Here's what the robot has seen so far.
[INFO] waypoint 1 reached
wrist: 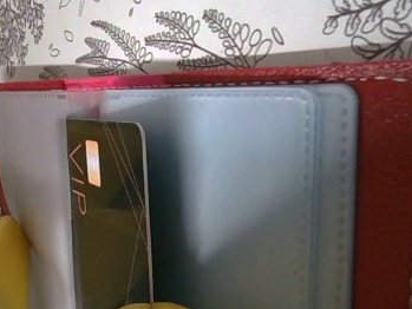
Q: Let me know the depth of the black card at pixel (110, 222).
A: about 0.110 m
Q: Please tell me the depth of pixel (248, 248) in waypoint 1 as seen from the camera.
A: about 0.086 m
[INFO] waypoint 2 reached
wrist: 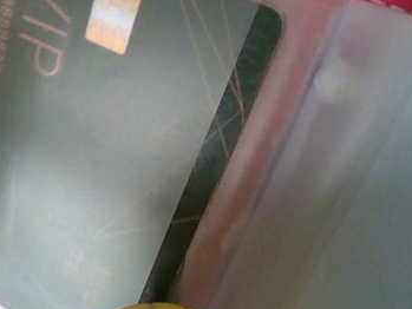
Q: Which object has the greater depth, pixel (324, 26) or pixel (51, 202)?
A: pixel (51, 202)
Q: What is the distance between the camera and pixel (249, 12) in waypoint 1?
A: about 0.091 m
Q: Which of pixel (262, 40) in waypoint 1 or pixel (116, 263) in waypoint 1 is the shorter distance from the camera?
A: pixel (262, 40) in waypoint 1
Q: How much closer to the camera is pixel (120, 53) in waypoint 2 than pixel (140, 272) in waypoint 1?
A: 0.022 m
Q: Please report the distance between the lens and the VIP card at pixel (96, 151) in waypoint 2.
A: about 0.088 m
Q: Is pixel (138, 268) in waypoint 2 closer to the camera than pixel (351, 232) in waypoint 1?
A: no
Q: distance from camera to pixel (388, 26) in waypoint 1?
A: about 0.073 m
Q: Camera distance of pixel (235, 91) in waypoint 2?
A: about 0.078 m
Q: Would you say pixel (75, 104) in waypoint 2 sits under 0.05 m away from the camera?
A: no
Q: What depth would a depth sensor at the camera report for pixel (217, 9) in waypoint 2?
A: about 0.074 m
